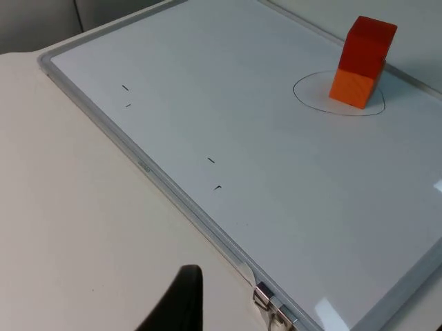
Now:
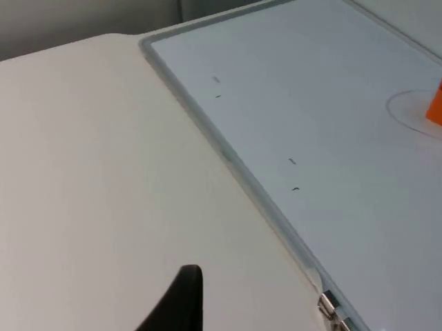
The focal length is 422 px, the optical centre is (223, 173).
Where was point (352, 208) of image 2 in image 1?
[274, 197]
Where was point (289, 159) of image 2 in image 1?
[208, 159]
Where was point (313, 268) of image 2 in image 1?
[245, 263]
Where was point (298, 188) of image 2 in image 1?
[220, 186]
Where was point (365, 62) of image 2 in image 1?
[269, 51]
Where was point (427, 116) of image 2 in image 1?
[330, 96]
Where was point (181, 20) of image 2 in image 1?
[82, 29]
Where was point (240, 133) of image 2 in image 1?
[157, 140]
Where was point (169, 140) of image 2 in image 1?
[83, 158]
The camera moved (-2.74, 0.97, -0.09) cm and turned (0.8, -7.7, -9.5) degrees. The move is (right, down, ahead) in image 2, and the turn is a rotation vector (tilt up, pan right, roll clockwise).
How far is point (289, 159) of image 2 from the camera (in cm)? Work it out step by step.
Match in image 1: (208, 159)
Lens distortion: small
Corrected for the turn = (208, 159) rotated by (-0.8, 7.7, 9.5) degrees = (267, 167)
Parallax in x = 267 - 289 = -22 px
Pixels from centre = 267 - 223 = 44 px
Depth = (focal length * move right - pixels from centre * move ahead) / parallax = (422 * (-2.74) - 44 * (-0.09)) / (-22) = (-1156.28 - (-3.96)) / (-22) = -1152.32 / (-22) = 52.4 cm
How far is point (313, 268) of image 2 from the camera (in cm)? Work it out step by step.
Match in image 1: (245, 263)
Lens distortion: small
Corrected for the turn = (245, 263) rotated by (-0.8, 7.7, 9.5) degrees = (286, 278)
Parallax in x = 286 - 313 = -27 px
Pixels from centre = 286 - 223 = 63 px
Depth = (focal length * move right - pixels from centre * move ahead) / parallax = (422 * (-2.74) - 63 * (-0.09)) / (-27) = (-1156.28 - (-5.67)) / (-27) = -1150.61 / (-27) = 42.6 cm
